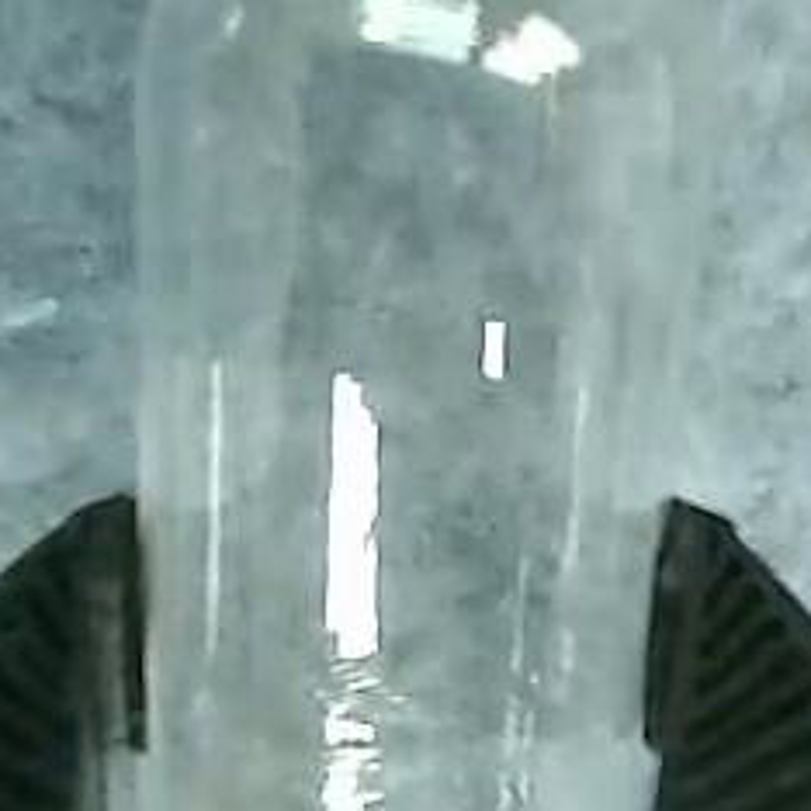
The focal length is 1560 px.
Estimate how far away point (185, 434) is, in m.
0.130
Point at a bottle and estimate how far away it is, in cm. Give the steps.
Pixel: (407, 251)
Endpoints: (142, 336), (668, 353)
Size in pixels = sqrt((668 - 142)**2 + (353 - 336)**2) = 526 px
Actual size ~ 4.4 cm
Depth = focal length * actual size / size in pixels = 1560 * 4.4 / 526 = 13.0 cm
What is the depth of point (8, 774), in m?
0.095
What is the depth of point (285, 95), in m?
0.120
